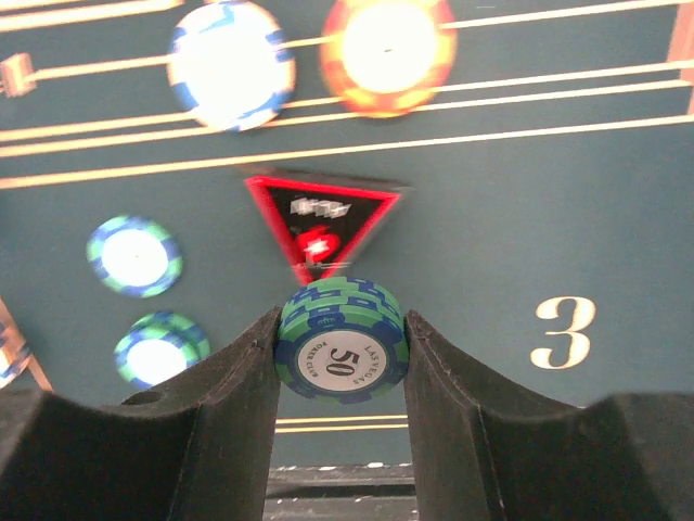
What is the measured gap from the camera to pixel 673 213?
0.580 ft

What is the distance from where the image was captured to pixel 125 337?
0.687 feet

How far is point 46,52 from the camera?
15.7 centimetres

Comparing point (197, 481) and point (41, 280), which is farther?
point (41, 280)

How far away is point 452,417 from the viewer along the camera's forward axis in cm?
7.9

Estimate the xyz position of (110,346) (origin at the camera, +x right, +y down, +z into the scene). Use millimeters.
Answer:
(-126, 43, 223)

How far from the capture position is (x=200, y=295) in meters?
0.206

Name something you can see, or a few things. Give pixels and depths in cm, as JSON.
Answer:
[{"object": "red triangle", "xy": [320, 223], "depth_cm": 17.7}]

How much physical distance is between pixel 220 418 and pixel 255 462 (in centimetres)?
3.5

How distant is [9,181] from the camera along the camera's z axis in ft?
0.596

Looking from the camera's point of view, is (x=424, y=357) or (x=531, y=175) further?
(x=531, y=175)

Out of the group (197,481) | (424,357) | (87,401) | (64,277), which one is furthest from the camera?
(87,401)

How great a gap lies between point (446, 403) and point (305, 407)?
0.169 m

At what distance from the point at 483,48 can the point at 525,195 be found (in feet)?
0.198

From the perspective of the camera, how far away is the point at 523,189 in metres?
0.174

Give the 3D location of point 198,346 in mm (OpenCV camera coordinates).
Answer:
(-75, 41, 213)

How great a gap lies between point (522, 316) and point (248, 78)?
15.9cm

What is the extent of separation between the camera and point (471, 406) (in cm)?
7.0
